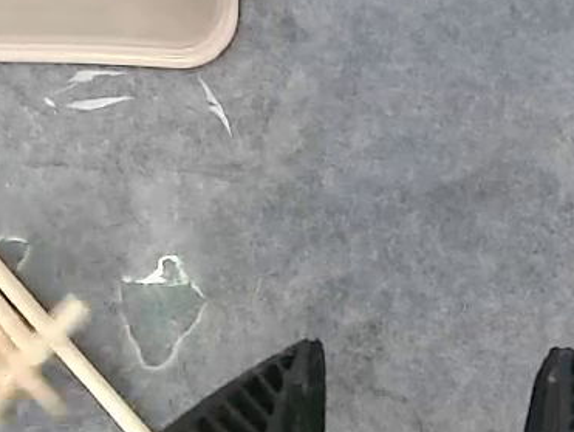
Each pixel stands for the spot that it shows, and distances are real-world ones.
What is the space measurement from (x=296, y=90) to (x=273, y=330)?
3.18 inches

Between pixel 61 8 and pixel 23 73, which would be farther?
pixel 23 73

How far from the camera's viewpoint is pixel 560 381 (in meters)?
0.114

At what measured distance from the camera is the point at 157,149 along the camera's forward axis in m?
0.241

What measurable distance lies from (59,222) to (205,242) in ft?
0.156

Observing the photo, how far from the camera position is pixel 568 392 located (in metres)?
0.111

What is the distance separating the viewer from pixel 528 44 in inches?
9.23

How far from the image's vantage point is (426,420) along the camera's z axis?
220 mm

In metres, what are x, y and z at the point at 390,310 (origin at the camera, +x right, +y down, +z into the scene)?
(0.034, 0.031, 0.226)

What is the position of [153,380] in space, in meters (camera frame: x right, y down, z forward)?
(-0.043, 0.053, 0.231)

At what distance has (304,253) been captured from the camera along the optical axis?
232 mm

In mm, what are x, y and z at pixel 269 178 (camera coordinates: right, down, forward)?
(-6, -12, 236)

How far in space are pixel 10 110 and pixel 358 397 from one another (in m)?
0.148

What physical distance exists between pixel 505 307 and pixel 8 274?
162mm

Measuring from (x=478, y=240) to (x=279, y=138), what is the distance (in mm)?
75

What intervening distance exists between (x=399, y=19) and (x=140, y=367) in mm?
145

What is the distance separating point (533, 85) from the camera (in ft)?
0.762

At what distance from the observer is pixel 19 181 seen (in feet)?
0.800

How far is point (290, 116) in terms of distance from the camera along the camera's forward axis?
0.782 ft
